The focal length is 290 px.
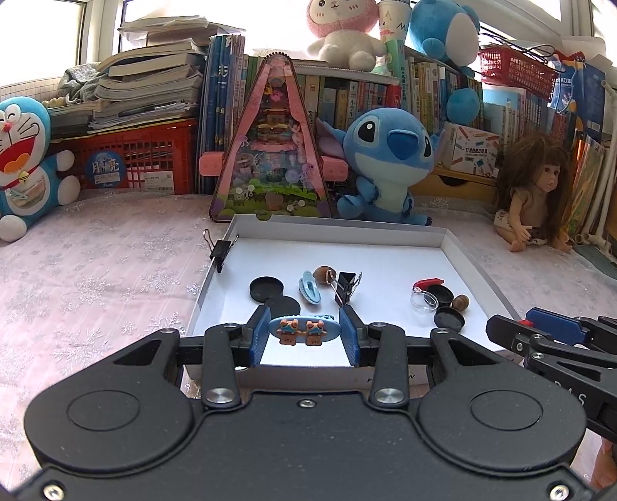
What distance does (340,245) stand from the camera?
38.0 cm

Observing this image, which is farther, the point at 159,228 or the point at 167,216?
the point at 167,216

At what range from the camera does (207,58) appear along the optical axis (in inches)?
15.52

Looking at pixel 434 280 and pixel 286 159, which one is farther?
pixel 286 159

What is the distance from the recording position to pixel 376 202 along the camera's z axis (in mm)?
423

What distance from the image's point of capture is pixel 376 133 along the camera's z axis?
0.38 m

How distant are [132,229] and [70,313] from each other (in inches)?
6.96

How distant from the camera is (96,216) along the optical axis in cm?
38.7

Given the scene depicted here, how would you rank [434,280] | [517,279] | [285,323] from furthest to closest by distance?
1. [517,279]
2. [434,280]
3. [285,323]

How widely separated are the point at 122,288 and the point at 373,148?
368 mm

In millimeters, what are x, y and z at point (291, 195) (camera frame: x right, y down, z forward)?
(-22, -69, 422)

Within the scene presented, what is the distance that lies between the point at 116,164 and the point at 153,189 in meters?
0.10

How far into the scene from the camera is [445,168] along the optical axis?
52.3 cm

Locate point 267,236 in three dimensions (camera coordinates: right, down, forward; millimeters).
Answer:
(-52, -9, 375)

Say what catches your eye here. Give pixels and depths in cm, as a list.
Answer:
- blue hair clip (305,330): 12.7 cm

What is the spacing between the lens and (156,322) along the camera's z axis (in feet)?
0.75

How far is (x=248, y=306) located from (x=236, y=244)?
4.50 inches

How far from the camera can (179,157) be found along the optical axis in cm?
44.9
